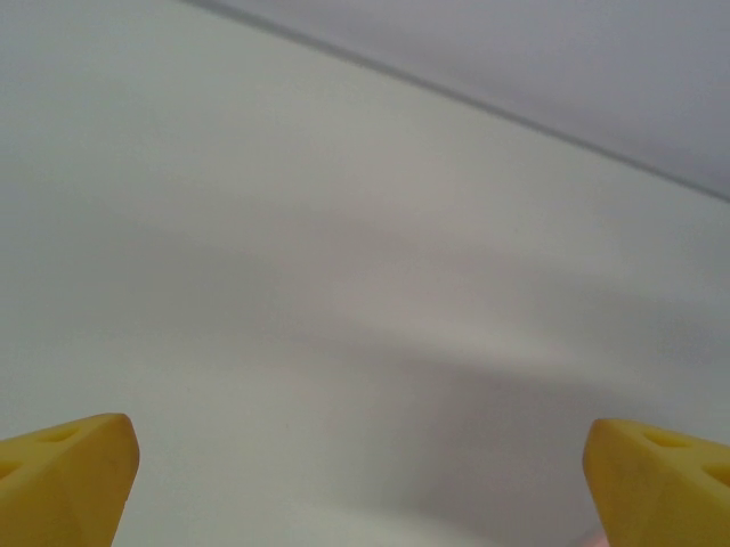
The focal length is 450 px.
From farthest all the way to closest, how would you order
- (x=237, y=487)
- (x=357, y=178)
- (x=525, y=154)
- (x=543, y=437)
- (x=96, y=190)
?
(x=525, y=154) > (x=357, y=178) > (x=543, y=437) > (x=96, y=190) > (x=237, y=487)

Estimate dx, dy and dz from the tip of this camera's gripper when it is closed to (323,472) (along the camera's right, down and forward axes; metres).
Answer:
(-0.026, 0.093, 0.192)

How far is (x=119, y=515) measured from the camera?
0.291 ft

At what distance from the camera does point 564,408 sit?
1.251ft

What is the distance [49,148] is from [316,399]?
10.14 inches

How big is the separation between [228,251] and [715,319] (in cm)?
55.9

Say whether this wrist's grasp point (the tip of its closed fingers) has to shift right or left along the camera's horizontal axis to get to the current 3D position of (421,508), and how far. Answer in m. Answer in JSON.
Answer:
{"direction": "right", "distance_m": 0.038}

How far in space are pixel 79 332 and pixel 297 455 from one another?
0.15 m

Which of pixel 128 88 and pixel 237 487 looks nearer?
pixel 237 487

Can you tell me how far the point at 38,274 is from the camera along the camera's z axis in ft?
0.90

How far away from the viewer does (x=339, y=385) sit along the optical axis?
12.42 inches

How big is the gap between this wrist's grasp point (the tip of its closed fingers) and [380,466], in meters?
0.23

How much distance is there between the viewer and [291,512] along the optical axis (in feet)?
0.88

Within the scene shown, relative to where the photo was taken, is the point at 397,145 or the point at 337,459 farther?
the point at 397,145

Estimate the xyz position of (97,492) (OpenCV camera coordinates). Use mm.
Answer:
(-48, 40, 81)

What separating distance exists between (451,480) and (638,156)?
1.945ft

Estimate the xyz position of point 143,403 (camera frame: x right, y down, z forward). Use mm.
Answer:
(-130, 78, 264)

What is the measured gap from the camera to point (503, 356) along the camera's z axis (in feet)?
1.25

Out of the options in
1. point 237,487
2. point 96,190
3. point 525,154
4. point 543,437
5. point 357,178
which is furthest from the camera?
point 525,154

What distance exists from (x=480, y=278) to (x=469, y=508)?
193 mm

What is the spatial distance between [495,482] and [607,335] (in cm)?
20.9

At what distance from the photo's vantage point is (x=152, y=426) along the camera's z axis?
10.27 inches

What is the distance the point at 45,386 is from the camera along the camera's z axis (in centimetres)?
25.0

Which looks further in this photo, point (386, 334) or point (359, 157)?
point (359, 157)

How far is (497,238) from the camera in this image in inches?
17.57

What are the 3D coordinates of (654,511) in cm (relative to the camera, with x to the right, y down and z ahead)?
(4.9, 4.0, 7.4)

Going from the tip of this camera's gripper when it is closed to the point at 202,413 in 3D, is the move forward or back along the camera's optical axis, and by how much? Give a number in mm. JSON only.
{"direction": "forward", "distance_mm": 181}
